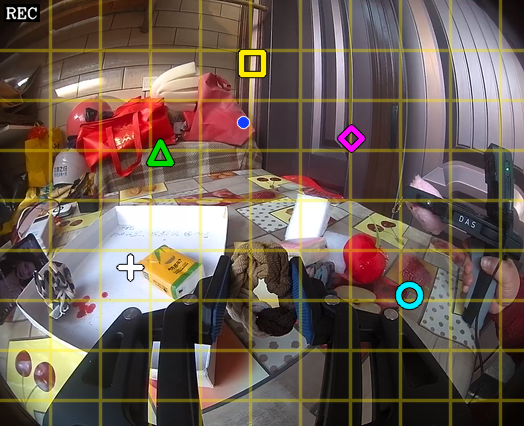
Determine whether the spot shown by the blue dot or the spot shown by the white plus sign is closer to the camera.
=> The spot shown by the white plus sign
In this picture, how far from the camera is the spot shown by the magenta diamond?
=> 71.7 cm
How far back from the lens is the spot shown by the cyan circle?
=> 20.5 cm
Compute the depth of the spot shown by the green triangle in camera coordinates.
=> 69.4 cm
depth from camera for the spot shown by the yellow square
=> 83.6 cm
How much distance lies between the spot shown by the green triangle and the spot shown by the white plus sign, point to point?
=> 58.8 cm
